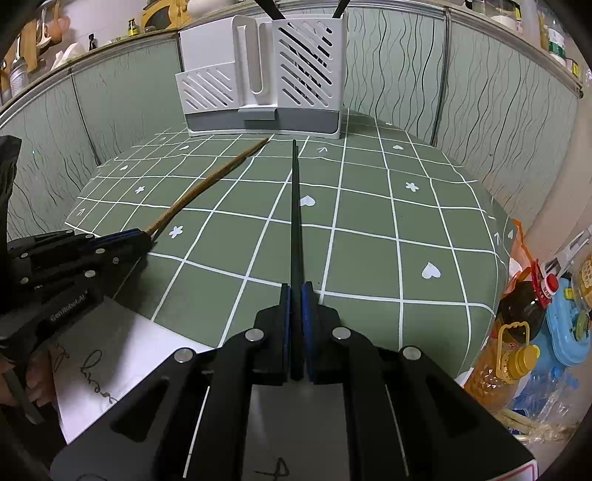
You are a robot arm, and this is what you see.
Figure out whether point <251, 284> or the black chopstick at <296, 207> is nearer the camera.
Closer: point <251, 284>

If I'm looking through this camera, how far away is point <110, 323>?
I'd estimate 11.1 centimeters.

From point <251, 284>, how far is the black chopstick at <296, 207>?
Roughly 7.3 centimeters in a straight line.

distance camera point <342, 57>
Around 19.4 centimeters.

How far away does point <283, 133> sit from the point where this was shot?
The camera is 28.5 centimeters from point <283, 133>.

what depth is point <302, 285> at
Roughly 12.4 centimeters from the viewpoint.

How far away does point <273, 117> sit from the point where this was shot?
Roughly 26.7 centimeters from the viewpoint.

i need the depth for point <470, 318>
Maybe 10.4 centimeters.

